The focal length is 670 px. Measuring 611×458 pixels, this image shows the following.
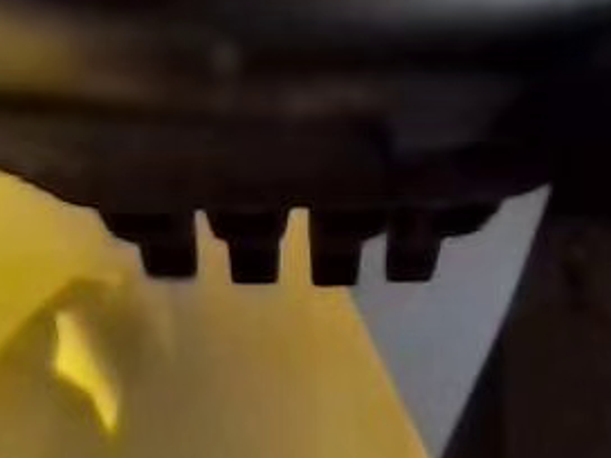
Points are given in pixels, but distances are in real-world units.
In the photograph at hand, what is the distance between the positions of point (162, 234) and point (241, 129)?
0.04 meters

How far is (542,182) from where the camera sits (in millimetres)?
68

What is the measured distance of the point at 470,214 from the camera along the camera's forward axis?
0.09 metres

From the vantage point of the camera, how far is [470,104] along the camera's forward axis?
5.7 centimetres

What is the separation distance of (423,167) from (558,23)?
0.79 inches

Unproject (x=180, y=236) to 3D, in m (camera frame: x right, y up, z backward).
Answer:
(-0.019, -0.002, -0.101)

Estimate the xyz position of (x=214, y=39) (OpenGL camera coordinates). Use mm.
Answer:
(-7, 14, -53)

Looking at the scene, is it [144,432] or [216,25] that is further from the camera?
[144,432]

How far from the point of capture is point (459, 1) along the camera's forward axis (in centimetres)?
5.0

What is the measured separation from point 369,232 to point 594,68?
0.152 ft

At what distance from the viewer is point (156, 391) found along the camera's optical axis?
186 mm

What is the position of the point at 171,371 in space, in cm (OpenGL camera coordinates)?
(-3.9, -4.3, -19.4)

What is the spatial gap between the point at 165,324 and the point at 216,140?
14.6 cm

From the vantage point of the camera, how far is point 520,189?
0.226 feet

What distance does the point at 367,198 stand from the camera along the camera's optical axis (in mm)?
76

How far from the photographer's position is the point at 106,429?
166mm

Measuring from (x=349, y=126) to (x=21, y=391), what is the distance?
0.12 meters

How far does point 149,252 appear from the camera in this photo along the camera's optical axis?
0.11 m

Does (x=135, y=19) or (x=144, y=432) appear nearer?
(x=135, y=19)
